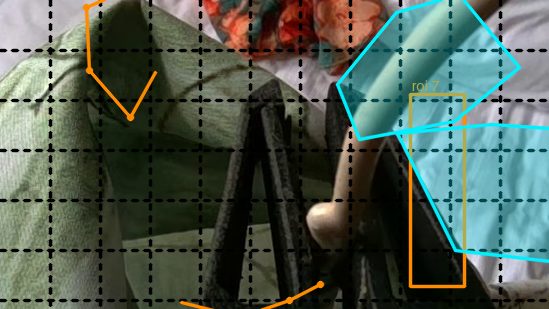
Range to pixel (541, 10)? 34.7 inches
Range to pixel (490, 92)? 38.3 inches
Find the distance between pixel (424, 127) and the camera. 36.9 inches
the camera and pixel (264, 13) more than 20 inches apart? yes
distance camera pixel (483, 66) 37.0 inches
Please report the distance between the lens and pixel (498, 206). 34.3 inches
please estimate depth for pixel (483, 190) 34.8 inches
